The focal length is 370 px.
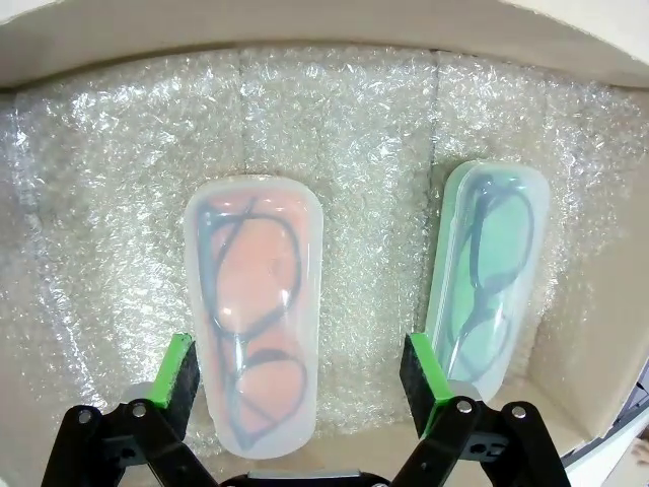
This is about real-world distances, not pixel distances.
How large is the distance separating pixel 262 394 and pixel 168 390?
0.347 feet

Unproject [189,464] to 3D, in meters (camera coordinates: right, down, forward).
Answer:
(-0.032, 0.050, 0.071)

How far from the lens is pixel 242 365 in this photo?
18.7 cm

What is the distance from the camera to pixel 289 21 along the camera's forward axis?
0.112 m

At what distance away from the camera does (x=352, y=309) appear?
0.676ft

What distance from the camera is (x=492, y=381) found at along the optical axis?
0.223 metres

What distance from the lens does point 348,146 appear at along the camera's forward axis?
170mm

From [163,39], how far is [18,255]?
0.120m

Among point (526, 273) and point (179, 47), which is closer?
point (179, 47)

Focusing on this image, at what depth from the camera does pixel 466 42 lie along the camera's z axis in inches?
5.21

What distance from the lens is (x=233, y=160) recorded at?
0.160m

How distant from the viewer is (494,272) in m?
0.182

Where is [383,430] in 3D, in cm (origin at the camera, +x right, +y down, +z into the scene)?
(4.2, 12.8, 23.9)

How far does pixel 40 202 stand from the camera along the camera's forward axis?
141 mm

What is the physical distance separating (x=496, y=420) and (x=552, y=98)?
0.182 m

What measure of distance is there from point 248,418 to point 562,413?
0.769 ft

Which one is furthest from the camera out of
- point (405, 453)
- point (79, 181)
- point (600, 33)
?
point (405, 453)

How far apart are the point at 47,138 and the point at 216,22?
0.338 ft

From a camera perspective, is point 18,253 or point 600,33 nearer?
point 600,33

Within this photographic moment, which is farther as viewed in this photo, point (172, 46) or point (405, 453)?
point (405, 453)

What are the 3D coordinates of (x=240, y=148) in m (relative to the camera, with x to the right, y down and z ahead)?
(-0.038, -0.046, 0.159)

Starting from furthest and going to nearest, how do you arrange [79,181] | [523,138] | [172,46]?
[523,138]
[79,181]
[172,46]

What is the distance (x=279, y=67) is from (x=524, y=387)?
29.1 centimetres
